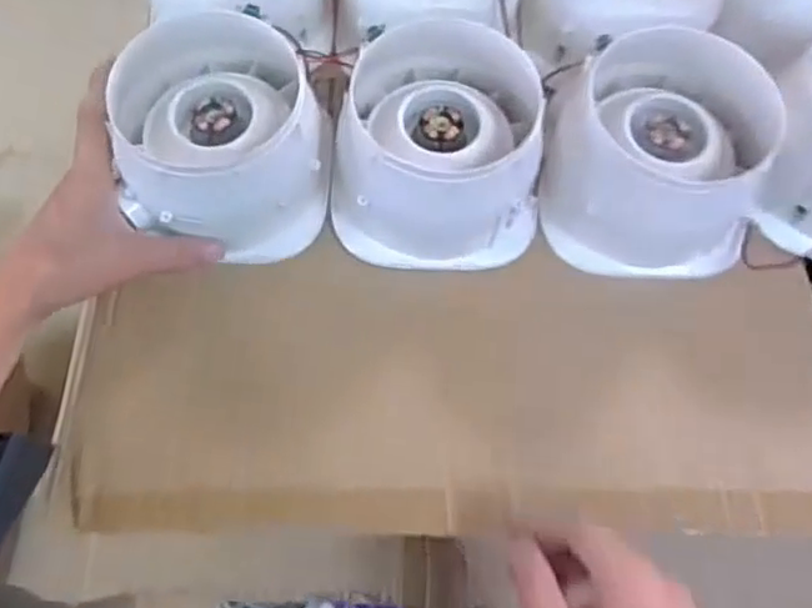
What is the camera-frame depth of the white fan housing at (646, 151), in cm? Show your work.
Opposite edges: (660, 27), (660, 278)
Actual span parallel to the image plane: about 15.9 cm
Apparent span = 278 - 27 = 251 px
Focal length: about 780 px
Depth = focal length * actual span / apparent span = 780 * 15.9 / 251 = 49.4 cm
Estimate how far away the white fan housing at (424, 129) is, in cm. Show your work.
Opposite edges: (437, 19), (437, 270)
Actual span parallel to the image plane: about 16.2 cm
Apparent span = 270 - 19 = 251 px
Depth = focal length * actual span / apparent span = 780 * 16.2 / 251 = 50.3 cm
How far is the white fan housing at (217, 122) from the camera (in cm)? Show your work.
Opposite edges: (226, 10), (226, 262)
Actual span parallel to the image plane: about 15.8 cm
Apparent span = 262 - 10 = 252 px
Depth = focal length * actual span / apparent span = 780 * 15.8 / 252 = 48.9 cm
